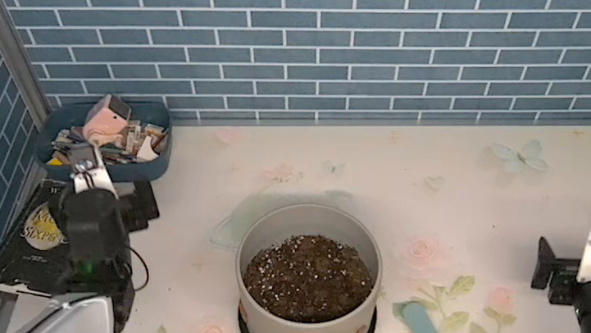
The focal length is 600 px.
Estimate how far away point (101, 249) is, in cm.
68.4
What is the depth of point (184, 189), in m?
1.13
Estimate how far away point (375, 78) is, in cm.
118.6
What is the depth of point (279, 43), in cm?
112.1
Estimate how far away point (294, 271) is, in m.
0.89
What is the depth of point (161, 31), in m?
1.10
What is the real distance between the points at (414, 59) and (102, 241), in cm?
69.8
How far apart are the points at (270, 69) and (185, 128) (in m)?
0.21
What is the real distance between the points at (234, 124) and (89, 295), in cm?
67.3
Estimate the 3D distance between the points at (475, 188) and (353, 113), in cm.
29.2
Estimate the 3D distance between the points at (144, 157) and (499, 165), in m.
0.67
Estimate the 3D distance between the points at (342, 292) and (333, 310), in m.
0.03
